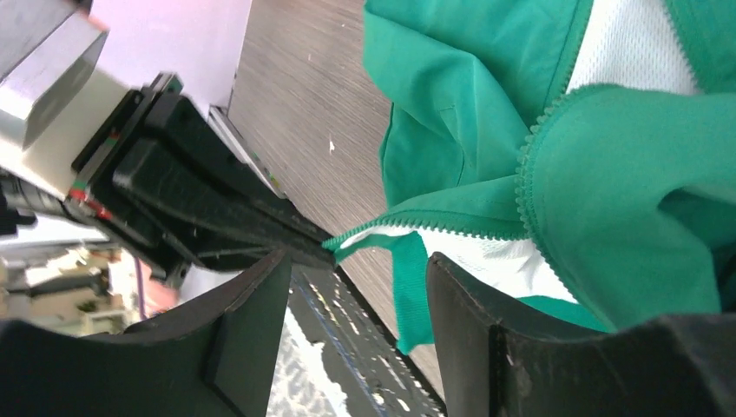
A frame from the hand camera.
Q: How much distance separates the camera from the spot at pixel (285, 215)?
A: 0.205 meters
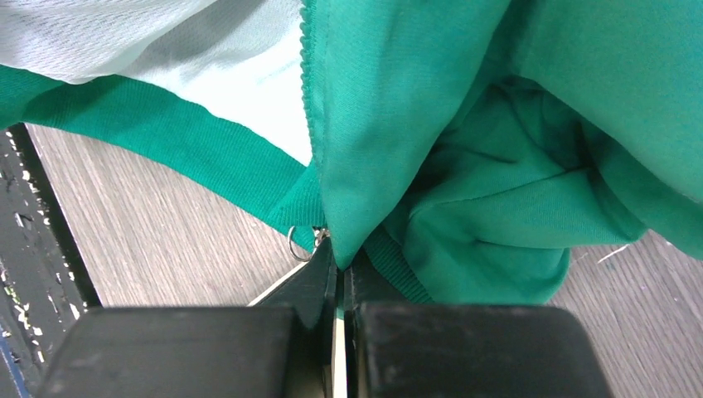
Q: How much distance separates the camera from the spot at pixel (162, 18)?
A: 0.122 meters
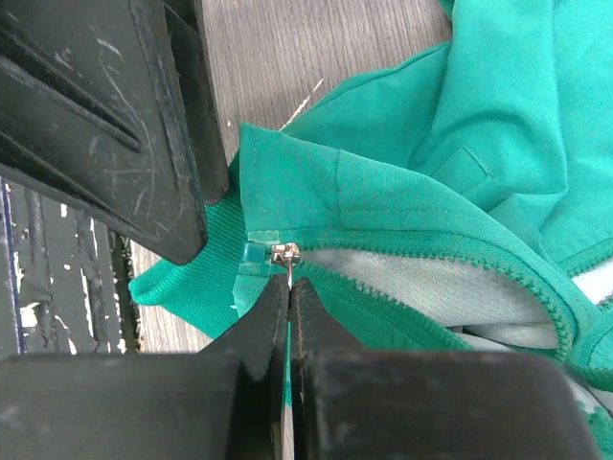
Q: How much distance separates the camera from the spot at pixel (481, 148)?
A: 0.198 meters
